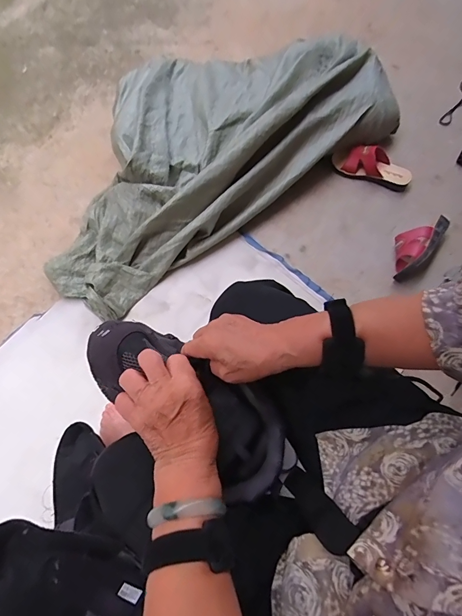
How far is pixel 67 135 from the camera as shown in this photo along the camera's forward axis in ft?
3.83

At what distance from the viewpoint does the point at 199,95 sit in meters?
1.02

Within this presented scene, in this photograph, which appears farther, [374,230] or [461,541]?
[374,230]

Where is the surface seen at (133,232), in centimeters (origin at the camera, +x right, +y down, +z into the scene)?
(-24.7, -19.2, 90.2)

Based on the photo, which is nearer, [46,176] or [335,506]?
[335,506]

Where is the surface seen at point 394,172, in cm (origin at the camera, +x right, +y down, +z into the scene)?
(48.4, -40.3, 104.8)

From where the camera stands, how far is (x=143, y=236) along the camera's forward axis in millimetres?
902

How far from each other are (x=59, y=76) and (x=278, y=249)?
1101 millimetres

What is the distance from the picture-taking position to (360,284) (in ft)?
3.10

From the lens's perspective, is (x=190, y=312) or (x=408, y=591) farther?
(x=190, y=312)

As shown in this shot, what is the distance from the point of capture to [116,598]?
456 mm

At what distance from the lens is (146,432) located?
328 millimetres

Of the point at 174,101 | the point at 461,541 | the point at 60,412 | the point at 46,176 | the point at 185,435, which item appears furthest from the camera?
the point at 46,176

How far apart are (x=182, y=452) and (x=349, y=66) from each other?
113.0 cm

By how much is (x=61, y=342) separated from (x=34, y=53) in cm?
114.8

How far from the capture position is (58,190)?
3.574 feet

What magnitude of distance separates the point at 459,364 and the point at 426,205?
932mm

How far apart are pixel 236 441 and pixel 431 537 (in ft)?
0.69

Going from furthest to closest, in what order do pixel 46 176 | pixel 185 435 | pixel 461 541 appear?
pixel 46 176, pixel 185 435, pixel 461 541

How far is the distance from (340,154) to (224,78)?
0.42 metres

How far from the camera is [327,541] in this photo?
308 mm

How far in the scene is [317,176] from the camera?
1.05 meters

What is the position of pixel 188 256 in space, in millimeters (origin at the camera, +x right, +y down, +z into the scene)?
(-116, -140, 952)
